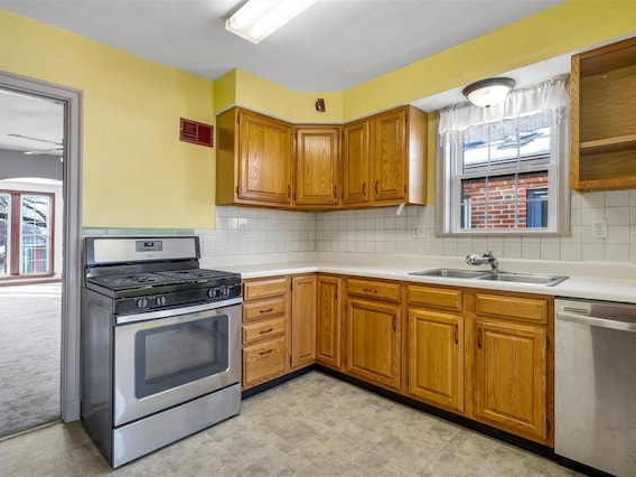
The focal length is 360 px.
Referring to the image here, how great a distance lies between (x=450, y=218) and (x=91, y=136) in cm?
271

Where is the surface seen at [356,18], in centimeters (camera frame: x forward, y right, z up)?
(213, 23, 132)

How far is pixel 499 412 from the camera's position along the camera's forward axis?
204 cm

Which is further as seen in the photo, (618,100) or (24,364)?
(24,364)

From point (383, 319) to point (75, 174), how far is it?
229 cm

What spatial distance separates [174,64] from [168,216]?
45.6 inches

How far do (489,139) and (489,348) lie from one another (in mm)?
1597

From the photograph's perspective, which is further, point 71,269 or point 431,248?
point 431,248

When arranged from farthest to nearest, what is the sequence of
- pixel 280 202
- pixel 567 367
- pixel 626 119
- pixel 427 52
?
pixel 280 202, pixel 427 52, pixel 626 119, pixel 567 367

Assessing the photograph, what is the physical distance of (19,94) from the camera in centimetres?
213

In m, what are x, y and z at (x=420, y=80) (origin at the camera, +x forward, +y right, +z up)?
(2.66, 0.76, 1.18)

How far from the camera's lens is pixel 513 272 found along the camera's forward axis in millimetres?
2525

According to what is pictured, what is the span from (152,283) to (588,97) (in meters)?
2.88

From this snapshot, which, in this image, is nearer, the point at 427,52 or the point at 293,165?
the point at 427,52

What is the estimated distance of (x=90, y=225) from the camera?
7.65 ft

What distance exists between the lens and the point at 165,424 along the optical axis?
1.99 m

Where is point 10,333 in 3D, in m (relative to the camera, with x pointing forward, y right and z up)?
(4.16, -3.63, -1.12)

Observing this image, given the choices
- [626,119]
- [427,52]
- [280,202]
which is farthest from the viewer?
[280,202]

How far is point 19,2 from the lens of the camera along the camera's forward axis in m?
1.97

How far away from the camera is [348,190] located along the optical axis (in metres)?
3.20

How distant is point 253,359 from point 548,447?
1839 mm

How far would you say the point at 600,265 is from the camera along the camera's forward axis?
7.24 ft

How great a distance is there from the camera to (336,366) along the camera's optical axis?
9.46 ft
